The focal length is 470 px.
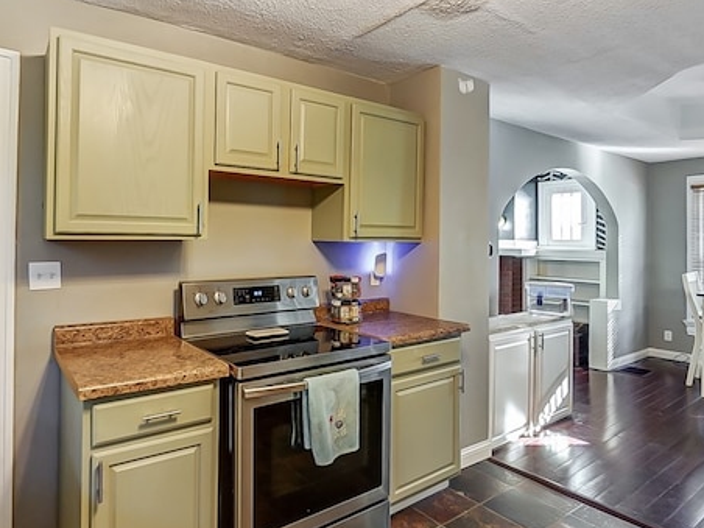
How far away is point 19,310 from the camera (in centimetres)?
179

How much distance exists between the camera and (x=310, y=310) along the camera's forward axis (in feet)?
8.47

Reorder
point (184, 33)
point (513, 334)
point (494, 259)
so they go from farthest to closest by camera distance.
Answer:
point (494, 259) > point (513, 334) > point (184, 33)

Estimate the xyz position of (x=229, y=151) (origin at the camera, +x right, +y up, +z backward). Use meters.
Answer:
(-0.55, 0.50, -2.06)

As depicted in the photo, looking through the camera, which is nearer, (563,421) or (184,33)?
(184,33)

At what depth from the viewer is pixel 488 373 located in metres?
3.11

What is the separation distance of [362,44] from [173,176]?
125 cm

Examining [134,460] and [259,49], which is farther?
[259,49]

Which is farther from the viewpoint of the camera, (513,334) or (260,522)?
(513,334)

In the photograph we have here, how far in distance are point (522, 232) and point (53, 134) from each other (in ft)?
17.3

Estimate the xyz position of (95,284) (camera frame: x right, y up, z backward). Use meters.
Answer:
(-1.13, -0.09, -1.97)

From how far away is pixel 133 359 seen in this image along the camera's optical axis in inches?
68.1

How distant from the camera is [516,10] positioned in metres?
2.18

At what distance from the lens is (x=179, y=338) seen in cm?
212

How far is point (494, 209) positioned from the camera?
3918 mm

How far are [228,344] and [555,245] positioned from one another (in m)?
5.00

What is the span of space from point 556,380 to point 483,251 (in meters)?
1.32

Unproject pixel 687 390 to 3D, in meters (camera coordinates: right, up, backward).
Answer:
(3.08, -1.17, -4.68)

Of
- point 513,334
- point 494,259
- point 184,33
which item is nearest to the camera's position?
point 184,33

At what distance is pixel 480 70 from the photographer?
9.55ft

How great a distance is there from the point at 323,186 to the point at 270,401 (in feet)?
4.24

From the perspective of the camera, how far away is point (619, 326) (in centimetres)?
553

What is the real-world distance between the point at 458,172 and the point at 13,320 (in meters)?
2.42
